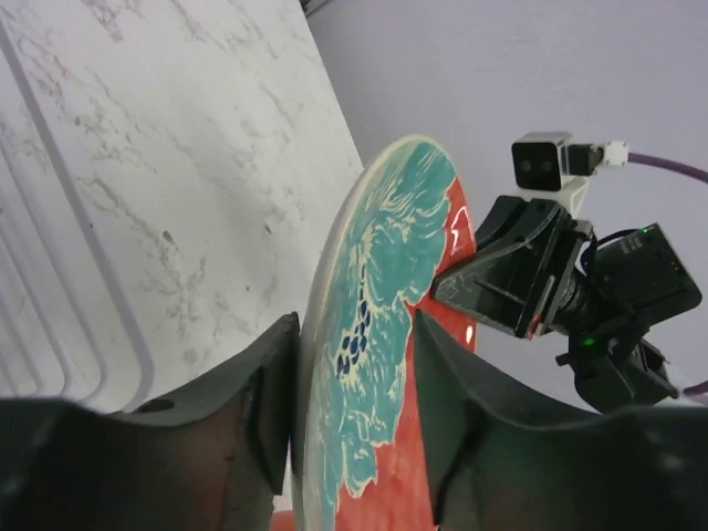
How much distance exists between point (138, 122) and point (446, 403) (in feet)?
1.339

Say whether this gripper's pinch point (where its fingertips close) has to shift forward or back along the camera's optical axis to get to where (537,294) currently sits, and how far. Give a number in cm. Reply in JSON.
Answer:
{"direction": "forward", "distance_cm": 14.8}

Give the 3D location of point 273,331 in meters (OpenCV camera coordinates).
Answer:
(-0.024, 0.018, 0.122)

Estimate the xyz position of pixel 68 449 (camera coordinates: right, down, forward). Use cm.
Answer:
(-2.2, 1.4, 3.2)

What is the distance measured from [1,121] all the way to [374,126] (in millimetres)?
561

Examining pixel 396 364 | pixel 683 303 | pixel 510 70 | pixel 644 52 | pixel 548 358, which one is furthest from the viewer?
pixel 548 358

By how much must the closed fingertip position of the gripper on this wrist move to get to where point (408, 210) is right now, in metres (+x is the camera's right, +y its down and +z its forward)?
(0.026, -0.047, 0.071)

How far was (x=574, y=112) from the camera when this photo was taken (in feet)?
2.058

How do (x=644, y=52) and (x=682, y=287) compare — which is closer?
(x=682, y=287)

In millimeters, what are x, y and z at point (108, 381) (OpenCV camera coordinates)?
(-183, 83, 312)

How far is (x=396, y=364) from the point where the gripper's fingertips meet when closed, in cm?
8.5

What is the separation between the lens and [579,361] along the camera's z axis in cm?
36.5

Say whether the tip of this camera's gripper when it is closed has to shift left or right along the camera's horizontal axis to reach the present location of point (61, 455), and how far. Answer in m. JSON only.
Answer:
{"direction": "left", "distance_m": 0.021}

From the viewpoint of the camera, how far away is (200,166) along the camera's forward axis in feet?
1.419

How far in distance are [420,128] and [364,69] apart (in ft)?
0.467

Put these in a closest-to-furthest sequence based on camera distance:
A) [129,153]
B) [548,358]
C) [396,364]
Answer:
[396,364], [129,153], [548,358]

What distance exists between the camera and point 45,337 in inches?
11.29

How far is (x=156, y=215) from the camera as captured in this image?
1.242ft

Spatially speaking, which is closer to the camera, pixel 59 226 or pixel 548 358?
pixel 59 226

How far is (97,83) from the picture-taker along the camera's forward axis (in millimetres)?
362

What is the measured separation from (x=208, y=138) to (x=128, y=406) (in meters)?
0.272

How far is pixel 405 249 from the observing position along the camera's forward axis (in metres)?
0.227

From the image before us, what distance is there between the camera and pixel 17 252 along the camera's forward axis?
0.285m

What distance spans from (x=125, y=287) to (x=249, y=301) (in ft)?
0.417

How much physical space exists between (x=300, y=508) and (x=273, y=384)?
51 millimetres

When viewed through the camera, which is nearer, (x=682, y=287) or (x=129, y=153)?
(x=682, y=287)

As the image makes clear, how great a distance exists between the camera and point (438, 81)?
0.695 metres
